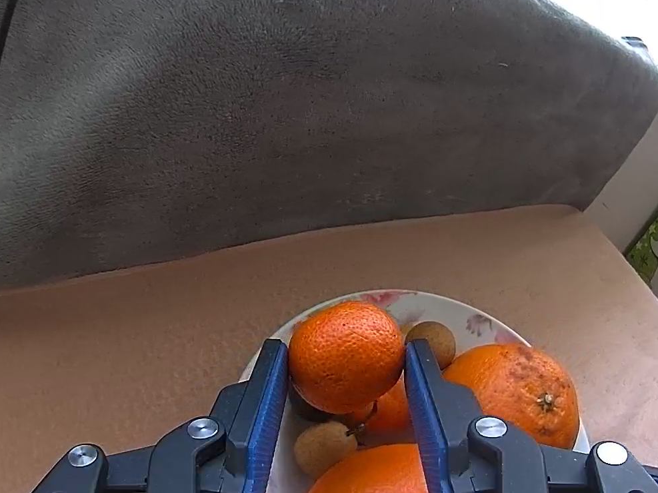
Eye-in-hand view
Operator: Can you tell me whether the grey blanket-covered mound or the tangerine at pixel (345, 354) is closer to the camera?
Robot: tangerine
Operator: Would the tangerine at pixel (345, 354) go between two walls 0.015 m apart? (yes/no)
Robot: no
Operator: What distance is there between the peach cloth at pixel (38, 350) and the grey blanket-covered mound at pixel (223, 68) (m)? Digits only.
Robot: 0.162
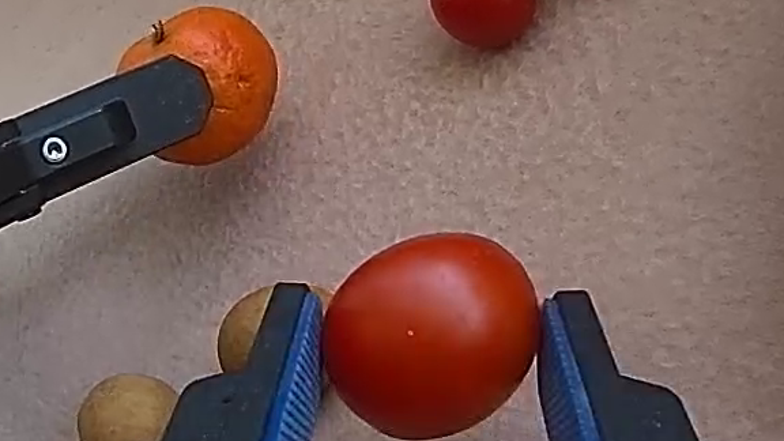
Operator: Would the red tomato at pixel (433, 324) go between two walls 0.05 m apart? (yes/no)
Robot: yes
